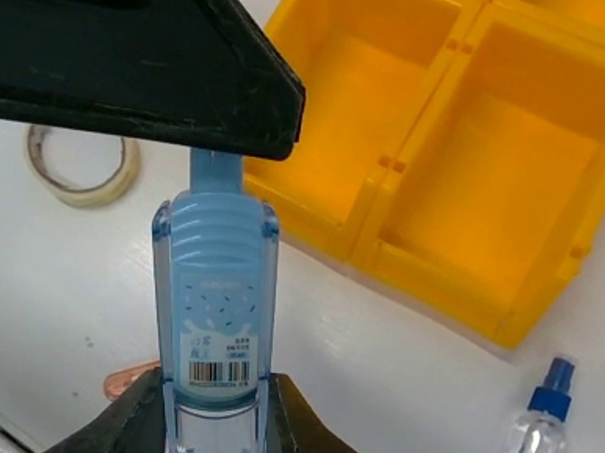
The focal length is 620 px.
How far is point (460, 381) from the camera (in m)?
0.42
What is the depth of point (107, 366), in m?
0.46
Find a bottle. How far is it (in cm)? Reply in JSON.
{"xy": [213, 234], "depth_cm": 12.4}
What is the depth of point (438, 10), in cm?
39.8
